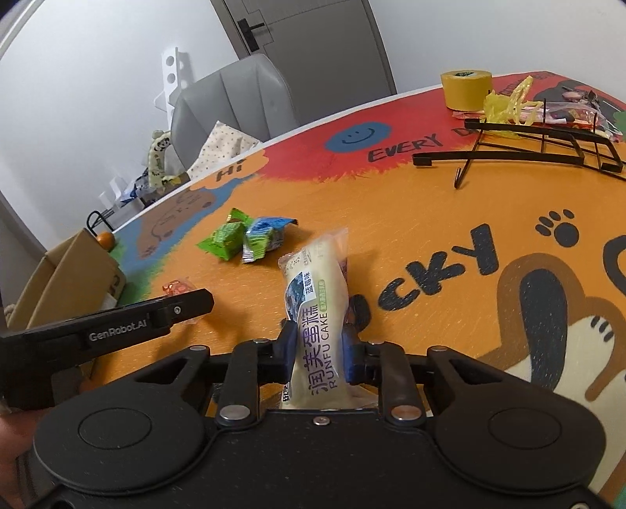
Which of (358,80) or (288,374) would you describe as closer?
(288,374)

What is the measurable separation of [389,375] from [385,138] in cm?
34.4

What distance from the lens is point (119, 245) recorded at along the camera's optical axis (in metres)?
0.454

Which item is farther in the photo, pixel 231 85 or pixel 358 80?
pixel 358 80

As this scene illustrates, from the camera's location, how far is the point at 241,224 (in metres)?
0.282

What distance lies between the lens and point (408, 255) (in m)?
0.215

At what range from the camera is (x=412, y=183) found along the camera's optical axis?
0.272m

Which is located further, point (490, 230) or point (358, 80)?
point (358, 80)

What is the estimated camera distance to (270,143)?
48.7cm

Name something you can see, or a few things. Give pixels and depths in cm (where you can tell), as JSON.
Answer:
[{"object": "yellow tape roll", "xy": [466, 89], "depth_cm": 32.0}, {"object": "black wire rack", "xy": [540, 145]}, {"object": "white Runfu Cake packet", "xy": [317, 298], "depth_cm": 14.4}, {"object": "green snack", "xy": [226, 239], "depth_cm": 27.3}]

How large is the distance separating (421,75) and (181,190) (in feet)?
4.446

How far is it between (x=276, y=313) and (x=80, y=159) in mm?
2387

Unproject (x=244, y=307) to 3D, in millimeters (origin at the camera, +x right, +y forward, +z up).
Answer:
(-64, 236, -40)

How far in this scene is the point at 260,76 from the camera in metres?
0.824

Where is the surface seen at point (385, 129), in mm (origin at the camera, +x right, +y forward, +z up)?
(89, 375, 181)

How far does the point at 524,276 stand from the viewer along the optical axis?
0.541 feet

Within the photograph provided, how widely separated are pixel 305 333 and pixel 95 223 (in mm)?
2529

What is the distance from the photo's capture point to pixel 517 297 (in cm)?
15.8
